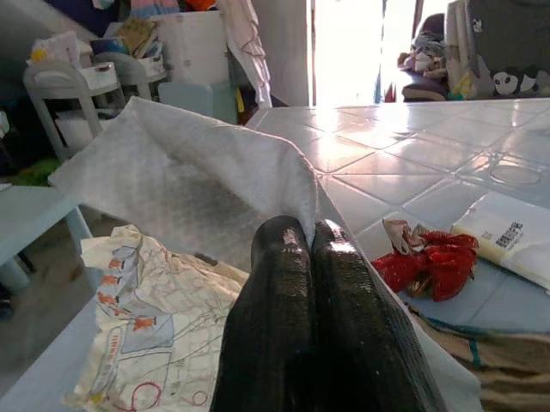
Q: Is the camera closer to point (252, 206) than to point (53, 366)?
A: yes
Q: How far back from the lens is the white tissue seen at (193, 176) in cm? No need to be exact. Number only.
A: 12
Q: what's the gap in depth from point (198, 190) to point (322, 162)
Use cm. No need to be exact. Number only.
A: 36
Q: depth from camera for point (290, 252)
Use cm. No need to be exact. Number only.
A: 7
